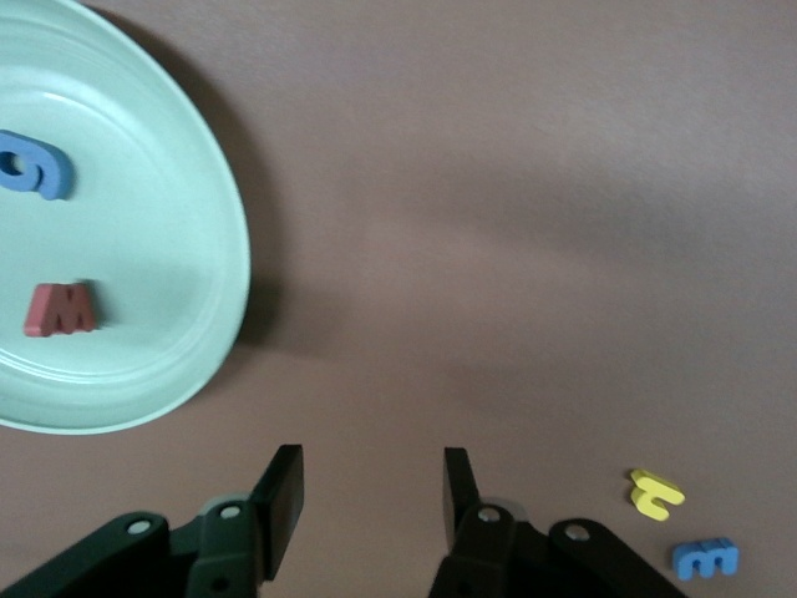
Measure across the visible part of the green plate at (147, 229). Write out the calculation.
Real size ≈ 17.5 cm
Opposite edges: (124, 36), (124, 427)
Apparent size = 427 − 36 = 391 px
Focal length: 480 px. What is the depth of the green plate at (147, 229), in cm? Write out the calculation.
Distance from the camera = focal length × real size / apparent size = 480 × 17.5 / 391 = 21.5 cm
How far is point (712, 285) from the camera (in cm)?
24.4
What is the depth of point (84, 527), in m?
0.296
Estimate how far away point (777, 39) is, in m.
0.204
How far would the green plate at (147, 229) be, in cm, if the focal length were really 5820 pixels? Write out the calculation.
Distance from the camera = focal length × real size / apparent size = 5820 × 17.5 / 391 = 260.5 cm
